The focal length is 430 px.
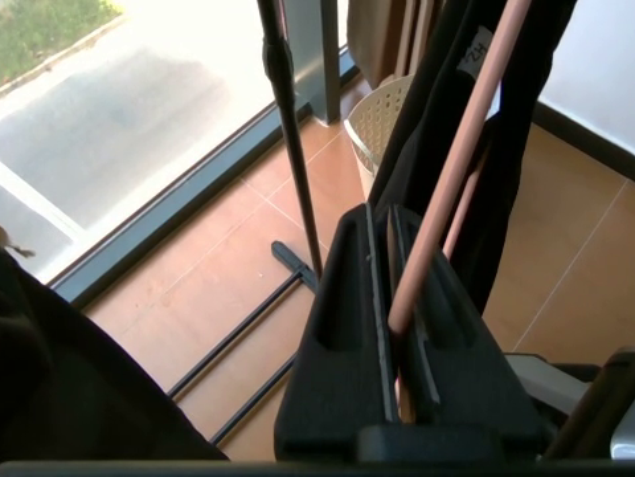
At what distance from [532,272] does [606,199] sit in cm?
36.5

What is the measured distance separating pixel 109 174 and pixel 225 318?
0.529 m

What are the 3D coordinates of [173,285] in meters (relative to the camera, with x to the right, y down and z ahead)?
(-0.401, 0.132, 1.234)

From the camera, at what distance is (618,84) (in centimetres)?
111.0

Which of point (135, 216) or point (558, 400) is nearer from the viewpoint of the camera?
point (558, 400)

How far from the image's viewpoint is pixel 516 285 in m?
1.157

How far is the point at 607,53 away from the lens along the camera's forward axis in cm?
107.9

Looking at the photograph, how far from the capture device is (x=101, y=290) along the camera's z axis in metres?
1.251

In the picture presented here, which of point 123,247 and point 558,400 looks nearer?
point 558,400

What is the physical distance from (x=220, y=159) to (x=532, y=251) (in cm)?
98.8

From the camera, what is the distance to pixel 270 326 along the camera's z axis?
1.153 meters

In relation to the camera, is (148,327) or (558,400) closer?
(558,400)

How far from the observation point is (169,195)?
132.5cm

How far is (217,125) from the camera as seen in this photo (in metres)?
1.383

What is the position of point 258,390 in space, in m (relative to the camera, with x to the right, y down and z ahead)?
(-0.145, 0.378, 1.078)

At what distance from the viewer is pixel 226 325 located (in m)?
1.166

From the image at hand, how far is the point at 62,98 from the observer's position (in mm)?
1036

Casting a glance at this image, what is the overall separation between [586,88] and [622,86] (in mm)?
97

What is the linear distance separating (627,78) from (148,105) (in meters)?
1.296

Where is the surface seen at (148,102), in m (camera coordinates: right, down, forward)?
(-0.451, -0.366, 1.181)

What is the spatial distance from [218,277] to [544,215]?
0.983 m
